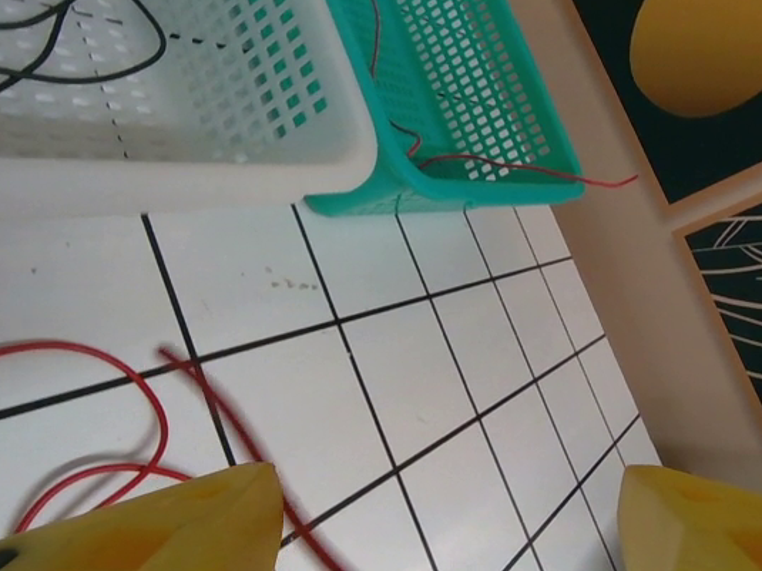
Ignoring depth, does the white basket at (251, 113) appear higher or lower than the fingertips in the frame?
higher

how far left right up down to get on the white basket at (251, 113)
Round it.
left 10 cm, up 2 cm

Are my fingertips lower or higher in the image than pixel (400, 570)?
higher

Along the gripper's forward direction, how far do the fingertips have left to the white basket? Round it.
24 cm

